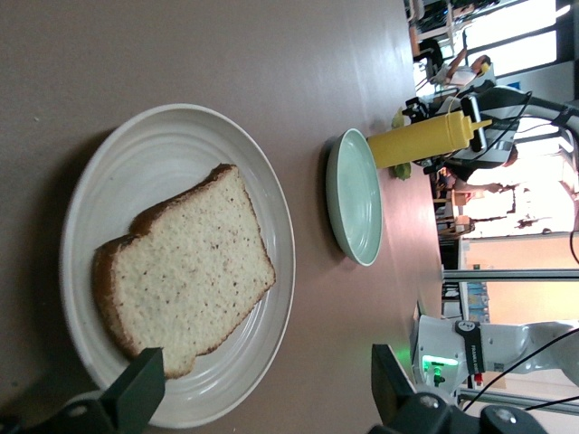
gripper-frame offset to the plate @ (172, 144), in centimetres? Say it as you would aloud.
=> seven centimetres left, then eleven centimetres up, then seven centimetres forward
